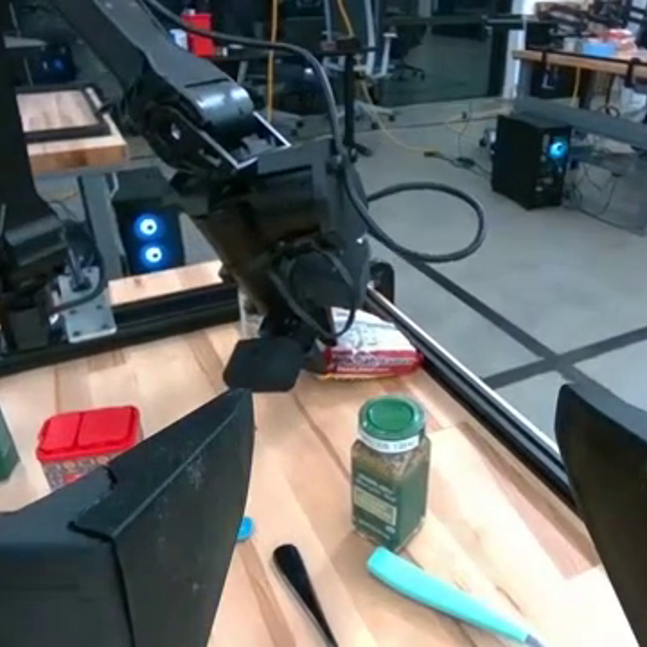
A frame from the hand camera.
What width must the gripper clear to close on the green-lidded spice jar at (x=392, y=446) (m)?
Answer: 0.052 metres
